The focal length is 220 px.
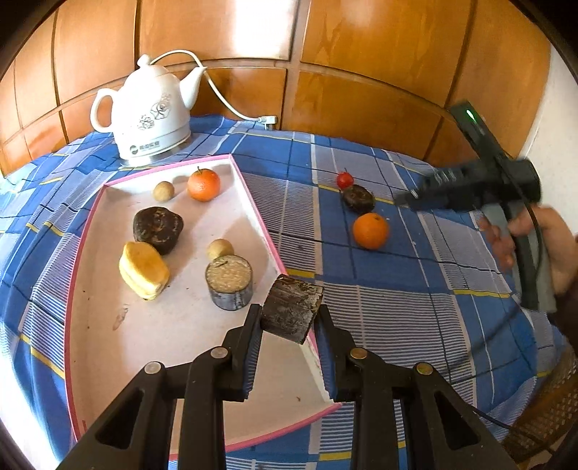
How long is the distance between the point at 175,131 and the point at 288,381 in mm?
387

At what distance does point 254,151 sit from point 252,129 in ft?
0.372

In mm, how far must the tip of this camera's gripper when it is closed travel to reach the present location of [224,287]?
48

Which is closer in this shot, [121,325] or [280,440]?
[280,440]

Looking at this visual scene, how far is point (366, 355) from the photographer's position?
74mm

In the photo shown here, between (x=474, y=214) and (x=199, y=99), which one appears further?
(x=199, y=99)

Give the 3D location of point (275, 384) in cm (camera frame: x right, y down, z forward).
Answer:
(-0.8, 9.1, 13.4)

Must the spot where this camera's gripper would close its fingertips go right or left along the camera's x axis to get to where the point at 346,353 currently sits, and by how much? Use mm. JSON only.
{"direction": "right", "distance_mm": 23}

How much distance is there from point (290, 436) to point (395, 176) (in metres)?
0.425

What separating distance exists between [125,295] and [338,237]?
224 millimetres

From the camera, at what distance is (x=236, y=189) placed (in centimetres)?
25.7

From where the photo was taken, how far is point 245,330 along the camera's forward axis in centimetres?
8.9

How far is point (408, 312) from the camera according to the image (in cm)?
18.9

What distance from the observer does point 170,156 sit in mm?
319

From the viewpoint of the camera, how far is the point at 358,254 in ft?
0.757

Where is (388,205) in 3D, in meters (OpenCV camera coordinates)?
(0.152, -0.069, 0.304)

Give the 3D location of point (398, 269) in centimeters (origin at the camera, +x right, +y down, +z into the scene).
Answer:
(12.4, 1.9, 22.5)

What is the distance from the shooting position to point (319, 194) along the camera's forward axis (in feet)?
0.956

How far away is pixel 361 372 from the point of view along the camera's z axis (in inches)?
2.60

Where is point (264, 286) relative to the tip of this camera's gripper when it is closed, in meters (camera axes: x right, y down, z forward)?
(-0.019, -0.006, 0.053)

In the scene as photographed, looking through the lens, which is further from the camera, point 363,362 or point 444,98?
point 444,98

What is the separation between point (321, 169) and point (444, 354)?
308 mm

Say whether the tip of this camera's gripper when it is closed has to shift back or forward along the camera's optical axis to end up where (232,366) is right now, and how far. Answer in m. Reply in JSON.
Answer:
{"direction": "back", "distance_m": 0.058}

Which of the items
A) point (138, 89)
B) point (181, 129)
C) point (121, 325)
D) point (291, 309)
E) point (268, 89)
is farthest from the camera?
point (268, 89)

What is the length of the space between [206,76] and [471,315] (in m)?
0.553

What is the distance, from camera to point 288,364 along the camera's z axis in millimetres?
144

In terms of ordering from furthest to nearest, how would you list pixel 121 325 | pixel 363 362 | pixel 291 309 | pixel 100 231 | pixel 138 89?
pixel 138 89, pixel 100 231, pixel 121 325, pixel 291 309, pixel 363 362
